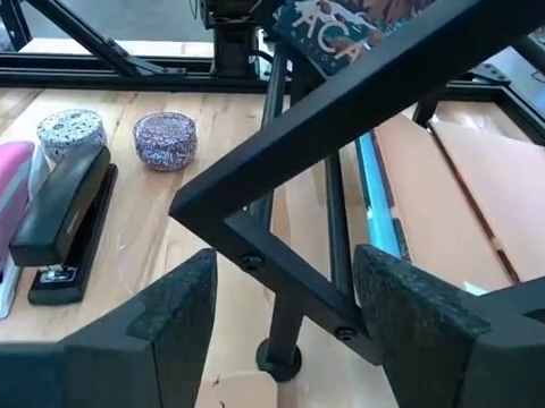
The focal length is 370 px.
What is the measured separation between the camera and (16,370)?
0.033 metres

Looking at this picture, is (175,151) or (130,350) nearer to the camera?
(130,350)

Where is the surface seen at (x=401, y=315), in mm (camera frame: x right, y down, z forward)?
(27, 24, 79)

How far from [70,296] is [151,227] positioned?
0.086 metres

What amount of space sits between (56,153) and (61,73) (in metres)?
0.216

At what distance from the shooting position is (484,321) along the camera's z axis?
0.067 metres

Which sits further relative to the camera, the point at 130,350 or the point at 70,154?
the point at 70,154

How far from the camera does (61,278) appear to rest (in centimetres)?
25.8

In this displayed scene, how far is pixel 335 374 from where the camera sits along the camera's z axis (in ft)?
0.767

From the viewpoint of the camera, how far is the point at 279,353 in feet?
0.712

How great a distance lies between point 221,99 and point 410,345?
0.461 m

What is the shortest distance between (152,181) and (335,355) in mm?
233

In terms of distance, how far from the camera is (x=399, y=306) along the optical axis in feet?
0.262

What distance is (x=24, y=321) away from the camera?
0.244 m

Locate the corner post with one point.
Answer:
(277,285)

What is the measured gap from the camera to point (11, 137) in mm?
403

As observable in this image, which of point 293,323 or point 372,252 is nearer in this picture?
point 372,252

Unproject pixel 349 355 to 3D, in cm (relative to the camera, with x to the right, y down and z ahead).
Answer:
(5.0, 10.0, 24.4)
